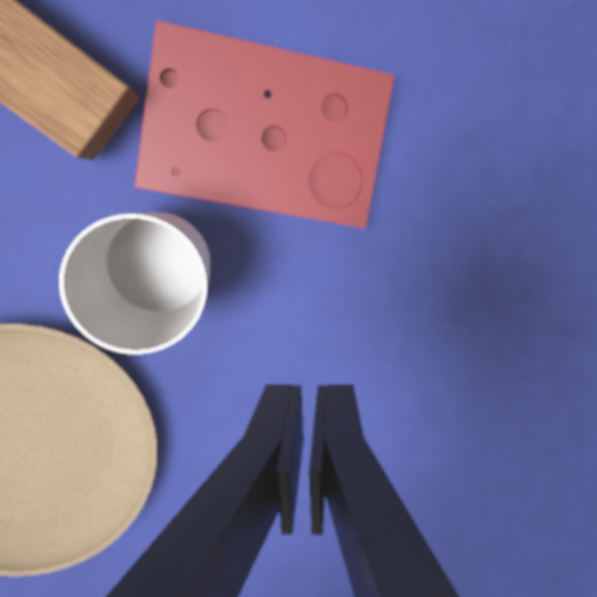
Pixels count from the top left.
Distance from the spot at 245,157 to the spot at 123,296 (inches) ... 3.8 inches
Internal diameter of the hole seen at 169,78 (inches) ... 0.4 inches
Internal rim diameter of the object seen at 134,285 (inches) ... 2.2 inches
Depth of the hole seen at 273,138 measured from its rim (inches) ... 0.3 inches
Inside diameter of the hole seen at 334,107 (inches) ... 0.6 inches
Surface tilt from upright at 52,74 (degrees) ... 90 degrees
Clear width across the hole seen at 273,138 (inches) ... 0.5 inches
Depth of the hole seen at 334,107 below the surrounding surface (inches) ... 0.2 inches
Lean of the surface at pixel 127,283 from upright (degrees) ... 89 degrees
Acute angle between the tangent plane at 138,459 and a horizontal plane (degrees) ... 31 degrees
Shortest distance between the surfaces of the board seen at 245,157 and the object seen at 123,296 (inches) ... 0.4 inches
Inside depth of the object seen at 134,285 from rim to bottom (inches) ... 2.8 inches
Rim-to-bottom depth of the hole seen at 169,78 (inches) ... 0.3 inches
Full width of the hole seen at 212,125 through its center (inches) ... 0.6 inches
